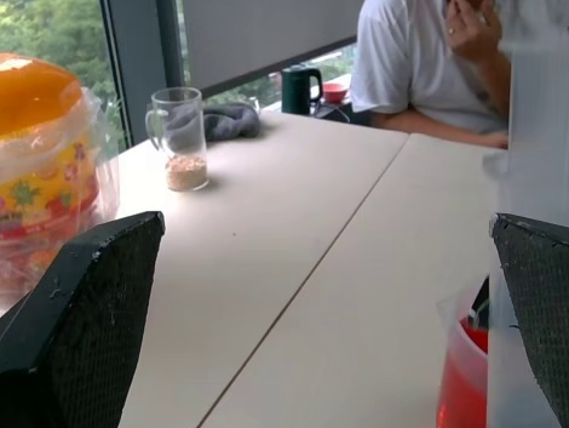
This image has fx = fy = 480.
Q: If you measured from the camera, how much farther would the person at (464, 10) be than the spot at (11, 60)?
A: 44.6cm
